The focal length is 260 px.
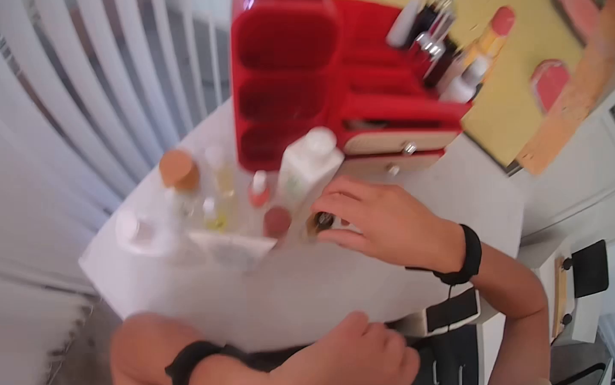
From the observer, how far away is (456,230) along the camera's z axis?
245 mm

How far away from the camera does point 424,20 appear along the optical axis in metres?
0.295

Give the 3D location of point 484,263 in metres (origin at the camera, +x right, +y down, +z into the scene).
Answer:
(0.212, 0.086, 0.253)

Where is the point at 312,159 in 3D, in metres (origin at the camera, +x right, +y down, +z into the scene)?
(0.005, -0.033, 0.265)

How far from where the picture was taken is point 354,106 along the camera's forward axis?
1.035 feet

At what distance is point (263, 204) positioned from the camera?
15.16 inches

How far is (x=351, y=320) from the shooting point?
0.622 ft

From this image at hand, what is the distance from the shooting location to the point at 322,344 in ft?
0.512

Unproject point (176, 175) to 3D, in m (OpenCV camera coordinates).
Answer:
(-0.172, -0.021, 0.316)

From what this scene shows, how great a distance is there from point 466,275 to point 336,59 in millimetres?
286

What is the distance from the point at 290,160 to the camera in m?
0.278

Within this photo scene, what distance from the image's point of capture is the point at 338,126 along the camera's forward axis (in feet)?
1.039

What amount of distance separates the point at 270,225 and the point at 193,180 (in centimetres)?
14.0

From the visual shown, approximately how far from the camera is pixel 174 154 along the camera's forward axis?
0.317 metres
